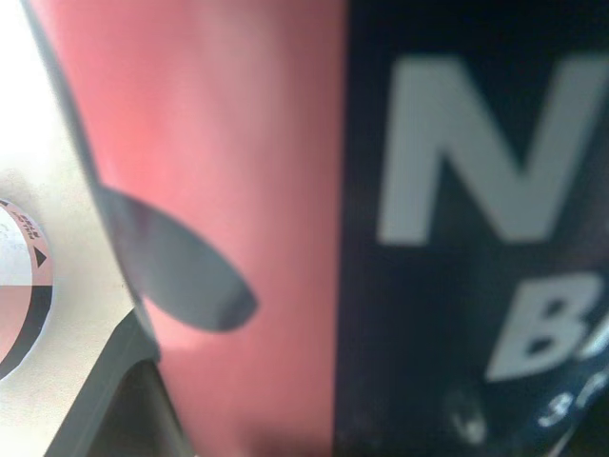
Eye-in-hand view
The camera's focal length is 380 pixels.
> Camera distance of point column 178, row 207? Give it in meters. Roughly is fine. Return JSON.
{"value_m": 0.06}
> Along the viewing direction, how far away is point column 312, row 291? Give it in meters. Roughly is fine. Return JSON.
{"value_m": 0.06}
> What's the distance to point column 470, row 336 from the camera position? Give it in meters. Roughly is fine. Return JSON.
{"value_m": 0.06}
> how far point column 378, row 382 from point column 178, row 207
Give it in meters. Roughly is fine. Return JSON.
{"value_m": 0.05}
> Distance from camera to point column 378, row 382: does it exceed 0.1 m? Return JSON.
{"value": false}
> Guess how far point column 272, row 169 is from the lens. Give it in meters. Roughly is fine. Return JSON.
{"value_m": 0.05}
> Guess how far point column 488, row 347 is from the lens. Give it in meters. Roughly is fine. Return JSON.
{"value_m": 0.06}
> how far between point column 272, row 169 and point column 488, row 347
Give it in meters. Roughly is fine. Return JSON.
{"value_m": 0.05}
